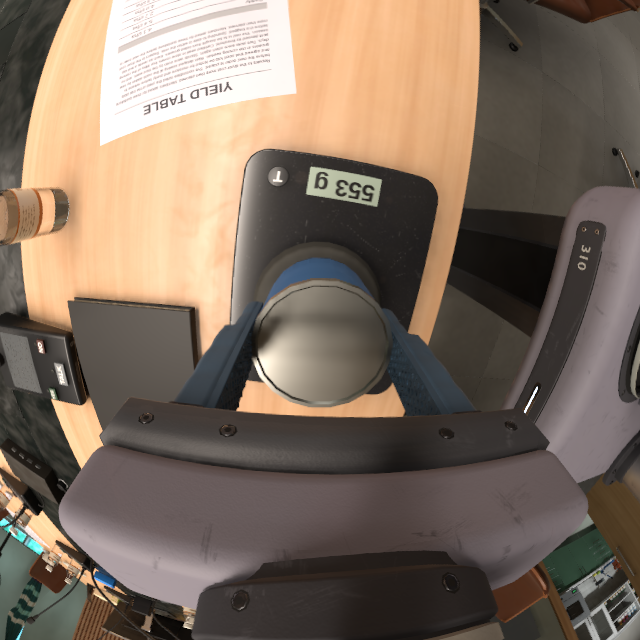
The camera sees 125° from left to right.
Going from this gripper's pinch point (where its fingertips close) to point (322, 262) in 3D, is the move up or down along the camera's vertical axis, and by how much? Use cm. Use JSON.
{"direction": "up", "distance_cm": 4.1}

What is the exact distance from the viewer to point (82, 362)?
0.279m

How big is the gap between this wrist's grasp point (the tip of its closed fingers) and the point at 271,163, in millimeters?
135

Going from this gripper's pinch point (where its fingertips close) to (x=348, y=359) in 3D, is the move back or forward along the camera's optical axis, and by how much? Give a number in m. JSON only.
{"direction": "back", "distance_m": 0.041}

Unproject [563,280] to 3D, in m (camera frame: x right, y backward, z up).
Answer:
(0.179, -0.162, 0.029)

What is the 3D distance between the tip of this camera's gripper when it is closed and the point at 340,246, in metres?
0.066

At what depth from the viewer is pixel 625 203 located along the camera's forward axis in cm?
10.7

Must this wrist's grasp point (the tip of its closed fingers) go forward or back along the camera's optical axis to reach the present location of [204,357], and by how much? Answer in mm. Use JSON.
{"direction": "back", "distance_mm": 86}

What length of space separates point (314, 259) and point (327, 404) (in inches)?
4.10

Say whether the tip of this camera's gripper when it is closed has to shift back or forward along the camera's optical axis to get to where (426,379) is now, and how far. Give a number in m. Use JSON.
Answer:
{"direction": "back", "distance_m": 0.089}

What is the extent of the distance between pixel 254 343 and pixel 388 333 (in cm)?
7.5

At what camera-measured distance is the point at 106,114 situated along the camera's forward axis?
0.194m

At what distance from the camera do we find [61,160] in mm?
205

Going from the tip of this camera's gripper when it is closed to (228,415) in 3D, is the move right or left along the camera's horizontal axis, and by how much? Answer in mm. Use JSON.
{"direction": "left", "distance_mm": 25}

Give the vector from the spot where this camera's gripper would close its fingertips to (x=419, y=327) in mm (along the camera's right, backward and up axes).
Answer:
(103, -83, -7)

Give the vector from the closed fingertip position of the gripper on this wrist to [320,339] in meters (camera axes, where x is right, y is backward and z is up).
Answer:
(0.001, 0.046, -0.010)

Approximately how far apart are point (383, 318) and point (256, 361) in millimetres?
76

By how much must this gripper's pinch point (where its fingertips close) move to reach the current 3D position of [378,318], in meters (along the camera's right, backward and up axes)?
(0.032, 0.049, 0.001)

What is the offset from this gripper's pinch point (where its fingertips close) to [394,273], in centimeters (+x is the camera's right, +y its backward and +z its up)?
(6.6, -4.4, 4.2)

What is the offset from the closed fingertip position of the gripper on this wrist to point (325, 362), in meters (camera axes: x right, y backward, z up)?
(0.003, 0.040, -0.024)
